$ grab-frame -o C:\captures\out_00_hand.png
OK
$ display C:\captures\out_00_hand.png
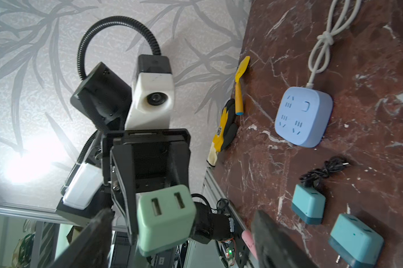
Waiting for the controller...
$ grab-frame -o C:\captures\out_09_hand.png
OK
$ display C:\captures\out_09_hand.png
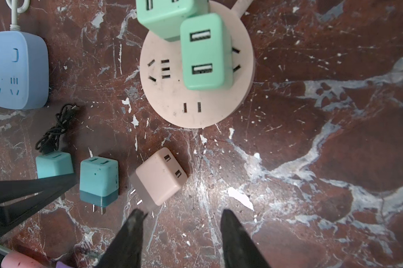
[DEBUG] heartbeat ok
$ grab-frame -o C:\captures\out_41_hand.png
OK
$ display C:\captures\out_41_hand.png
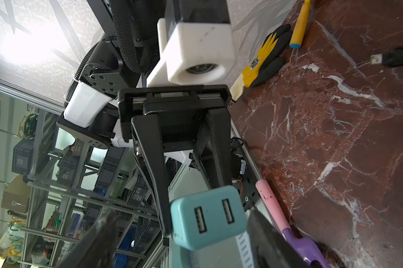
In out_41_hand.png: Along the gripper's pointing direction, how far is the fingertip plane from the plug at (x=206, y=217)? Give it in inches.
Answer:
0.4 in
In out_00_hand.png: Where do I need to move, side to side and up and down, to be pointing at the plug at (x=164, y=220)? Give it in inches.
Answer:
left: 0.3 in, down: 1.5 in
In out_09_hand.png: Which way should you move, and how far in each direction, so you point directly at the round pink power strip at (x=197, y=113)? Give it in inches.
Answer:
right: 0.7 in, up: 0.4 in
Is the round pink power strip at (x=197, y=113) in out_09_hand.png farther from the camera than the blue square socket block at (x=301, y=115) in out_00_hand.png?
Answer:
no
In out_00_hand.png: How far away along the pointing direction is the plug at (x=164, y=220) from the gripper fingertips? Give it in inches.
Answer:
1.0 in
